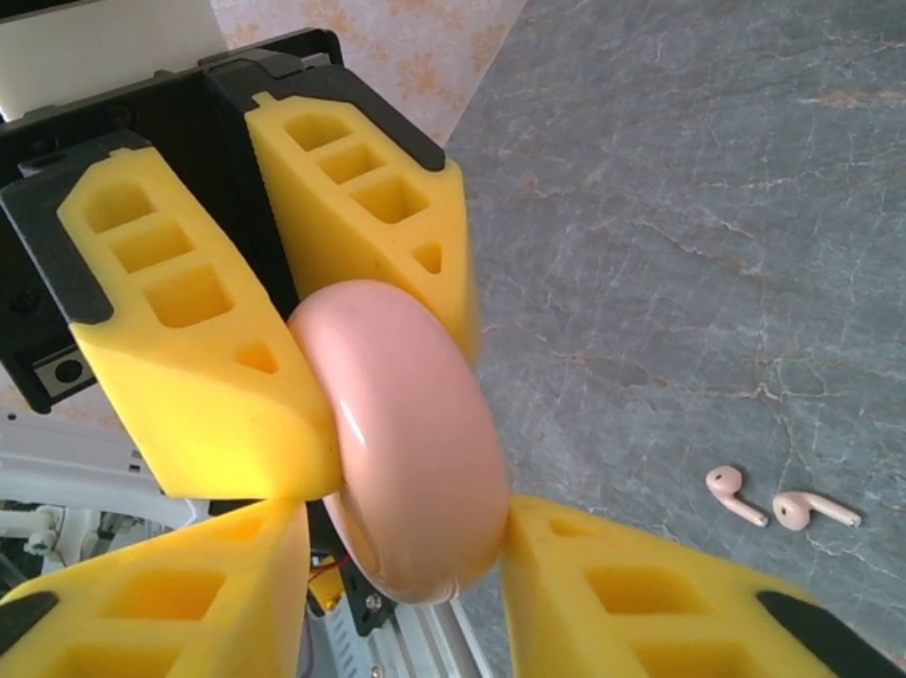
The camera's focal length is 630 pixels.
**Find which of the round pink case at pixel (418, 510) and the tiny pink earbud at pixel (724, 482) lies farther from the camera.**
The tiny pink earbud.

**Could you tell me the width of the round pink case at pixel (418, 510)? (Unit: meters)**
About 0.020 meters.

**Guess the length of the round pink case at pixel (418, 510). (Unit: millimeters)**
About 45 millimeters.

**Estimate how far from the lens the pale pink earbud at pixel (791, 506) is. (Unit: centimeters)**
About 28.0 centimeters.

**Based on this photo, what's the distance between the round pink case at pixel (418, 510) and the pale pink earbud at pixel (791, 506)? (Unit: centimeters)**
About 27.6 centimeters.

